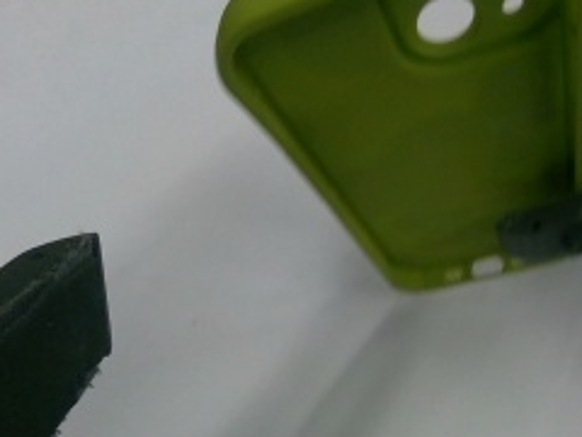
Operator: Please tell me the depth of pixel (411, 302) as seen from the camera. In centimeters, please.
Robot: The depth is 23.7 centimeters.
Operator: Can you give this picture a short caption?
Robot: Green phone case near dark gripper fingers
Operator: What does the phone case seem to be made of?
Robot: It looks like a soft, flexible silicone or rubbery plastic.
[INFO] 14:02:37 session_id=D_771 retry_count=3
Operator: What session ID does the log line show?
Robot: D_771
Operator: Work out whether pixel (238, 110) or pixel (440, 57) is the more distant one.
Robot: Pixel (238, 110) lies farther out.
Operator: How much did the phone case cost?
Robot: Can't tell from the photo.
